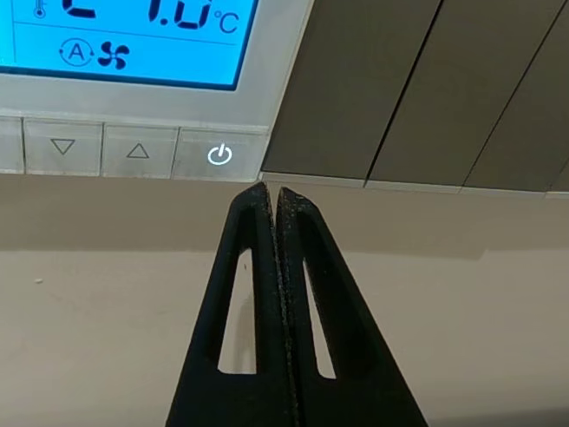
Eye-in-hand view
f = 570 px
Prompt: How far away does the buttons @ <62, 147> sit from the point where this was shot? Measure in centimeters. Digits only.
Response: 11.9

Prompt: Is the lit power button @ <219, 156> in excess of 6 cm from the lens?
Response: Yep.

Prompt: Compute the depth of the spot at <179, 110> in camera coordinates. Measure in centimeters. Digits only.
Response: 12.1

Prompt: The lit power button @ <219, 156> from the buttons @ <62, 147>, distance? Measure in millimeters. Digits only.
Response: 36

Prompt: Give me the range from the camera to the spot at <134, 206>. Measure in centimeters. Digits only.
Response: 15.8

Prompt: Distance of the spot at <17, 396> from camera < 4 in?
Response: Nope.

